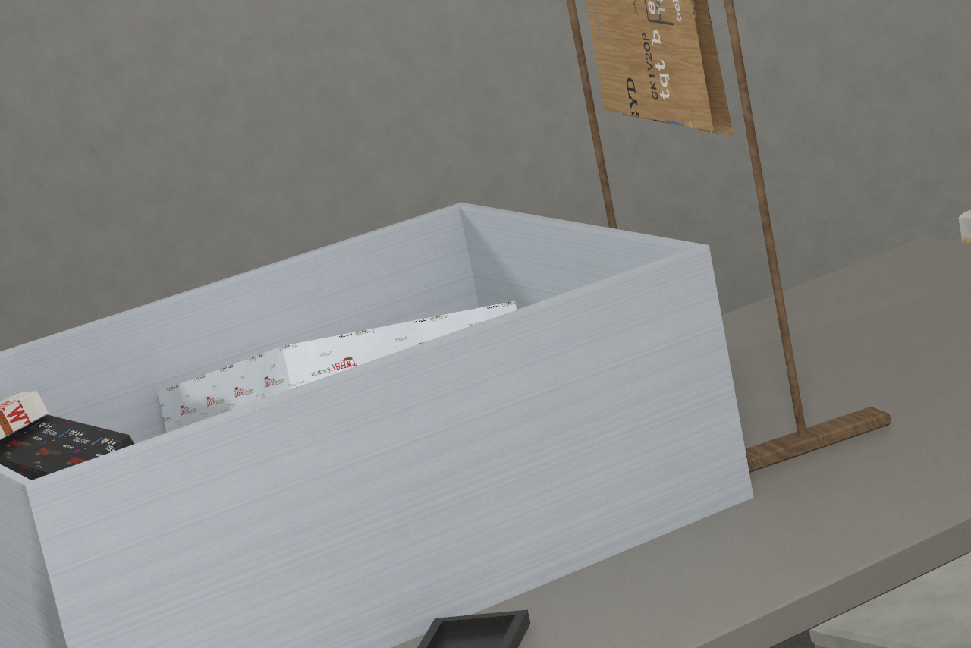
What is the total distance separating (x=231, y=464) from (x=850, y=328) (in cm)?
86.6

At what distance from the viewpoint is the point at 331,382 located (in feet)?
6.095

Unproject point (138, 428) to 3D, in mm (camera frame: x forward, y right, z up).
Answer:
(2211, -308, -93)

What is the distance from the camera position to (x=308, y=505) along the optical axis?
1861mm

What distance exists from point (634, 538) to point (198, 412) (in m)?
0.392

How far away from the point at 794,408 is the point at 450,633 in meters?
0.418

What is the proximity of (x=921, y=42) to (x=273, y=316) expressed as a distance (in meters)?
3.189

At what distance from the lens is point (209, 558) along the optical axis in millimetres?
1825

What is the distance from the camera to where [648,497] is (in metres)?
2.021

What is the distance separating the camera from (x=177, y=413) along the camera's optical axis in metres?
2.167

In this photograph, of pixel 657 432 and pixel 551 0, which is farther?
pixel 551 0

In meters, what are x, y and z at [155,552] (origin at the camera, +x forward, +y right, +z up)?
(1.801, -0.239, -0.165)

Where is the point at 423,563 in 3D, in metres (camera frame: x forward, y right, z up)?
(1.919, -0.048, -0.184)

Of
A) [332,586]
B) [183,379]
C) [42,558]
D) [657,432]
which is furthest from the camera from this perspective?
[183,379]

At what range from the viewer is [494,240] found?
2310 millimetres

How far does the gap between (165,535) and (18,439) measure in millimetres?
280

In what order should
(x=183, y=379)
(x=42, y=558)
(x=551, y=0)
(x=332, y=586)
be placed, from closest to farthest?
(x=42, y=558) < (x=332, y=586) < (x=183, y=379) < (x=551, y=0)

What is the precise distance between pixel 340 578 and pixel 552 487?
19.6 centimetres

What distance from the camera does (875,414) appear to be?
7.154 feet

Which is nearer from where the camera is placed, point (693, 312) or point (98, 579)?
point (98, 579)

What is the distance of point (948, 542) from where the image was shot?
193.2 centimetres

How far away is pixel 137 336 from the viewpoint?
2199 millimetres

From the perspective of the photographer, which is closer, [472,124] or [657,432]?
[657,432]
